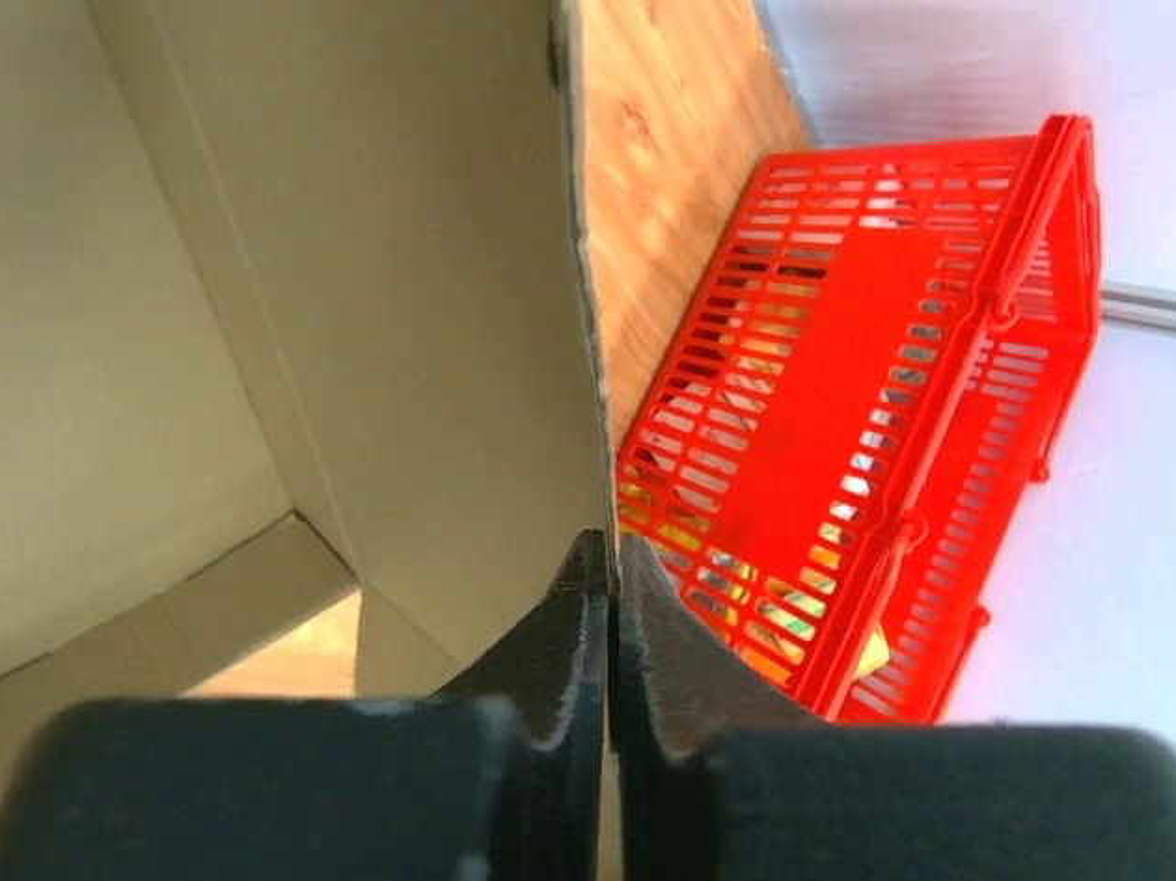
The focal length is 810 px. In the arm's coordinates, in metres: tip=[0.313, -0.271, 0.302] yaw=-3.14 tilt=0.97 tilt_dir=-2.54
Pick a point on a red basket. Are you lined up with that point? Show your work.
Red basket: pixel (839, 442)
Where the gripper would land if it went straight down: (58, 310)
Gap right in the image ≈ 0.362 m
Gap up in the image ≈ -0.121 m
Image right, in the arm's axes = (cos(yaw), sin(yaw)) = (cos(-3.14), sin(-3.14)) = (-1.000, -0.002)
Image up, in the arm's axes = (-sin(yaw), cos(yaw)) = (0.002, -1.000)
Move = gap right · image right + gap up · image up = 0.362 · (-1.000, -0.002) + (-0.121) · (0.002, -1.000) = (-0.362, 0.120) m
Goal = tip + move = (0.313, -0.271) + (-0.362, 0.120) = (-0.049, -0.151) m
Distance to move = √((-0.362)² + 0.120²) = 0.381 m
Lined up (within 0.02 m)? 0.381 ≥ 0.02, so no
